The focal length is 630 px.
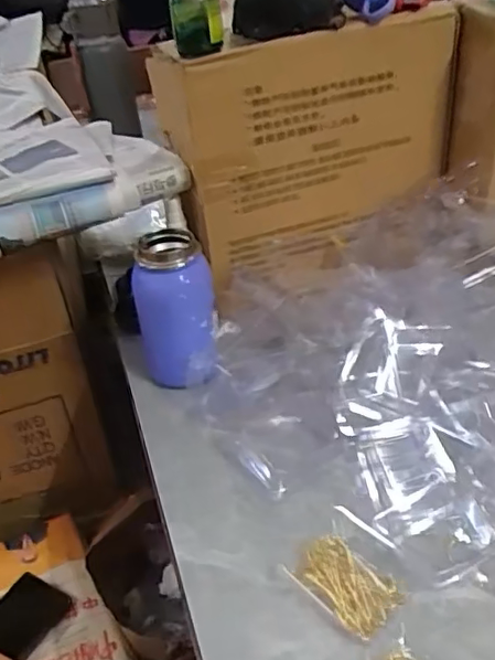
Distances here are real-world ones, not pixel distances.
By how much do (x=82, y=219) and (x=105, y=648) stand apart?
1.537 ft

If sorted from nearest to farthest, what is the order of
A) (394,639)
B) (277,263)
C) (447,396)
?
(394,639) → (447,396) → (277,263)

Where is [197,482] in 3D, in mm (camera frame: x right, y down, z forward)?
(-41, 127, 513)

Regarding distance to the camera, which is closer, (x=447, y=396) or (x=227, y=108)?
(x=447, y=396)

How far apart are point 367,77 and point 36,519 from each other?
2.326 ft

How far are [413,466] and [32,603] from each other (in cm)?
50.4

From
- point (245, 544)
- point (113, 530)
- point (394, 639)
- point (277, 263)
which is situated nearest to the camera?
point (394, 639)

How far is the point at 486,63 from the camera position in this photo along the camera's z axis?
2.048ft

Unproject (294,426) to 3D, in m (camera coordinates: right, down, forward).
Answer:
(0.041, 0.085, 0.547)

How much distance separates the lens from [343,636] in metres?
0.396

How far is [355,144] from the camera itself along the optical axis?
66.7cm

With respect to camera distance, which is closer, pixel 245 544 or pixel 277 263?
pixel 245 544

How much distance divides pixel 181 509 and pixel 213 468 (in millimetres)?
48

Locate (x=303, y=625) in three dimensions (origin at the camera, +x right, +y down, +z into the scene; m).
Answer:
(0.037, 0.194, 0.405)

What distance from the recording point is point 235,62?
57.2cm

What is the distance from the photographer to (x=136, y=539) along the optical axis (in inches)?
31.51

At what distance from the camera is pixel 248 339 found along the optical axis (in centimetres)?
63.7

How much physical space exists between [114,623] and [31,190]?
48.5 cm

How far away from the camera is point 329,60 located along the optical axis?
0.602 m

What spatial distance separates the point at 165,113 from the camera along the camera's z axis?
2.133ft

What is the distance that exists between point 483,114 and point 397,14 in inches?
5.13

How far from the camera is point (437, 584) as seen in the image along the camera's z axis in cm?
42.2

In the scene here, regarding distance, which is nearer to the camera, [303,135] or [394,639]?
[394,639]
